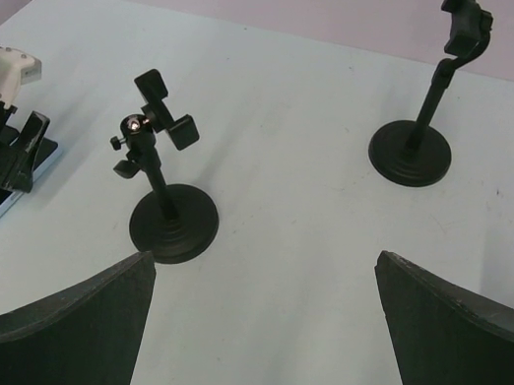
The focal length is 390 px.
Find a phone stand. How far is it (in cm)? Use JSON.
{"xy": [408, 151], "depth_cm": 52.8}
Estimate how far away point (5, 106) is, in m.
0.439
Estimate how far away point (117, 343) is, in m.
0.114
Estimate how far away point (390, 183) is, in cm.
52.2
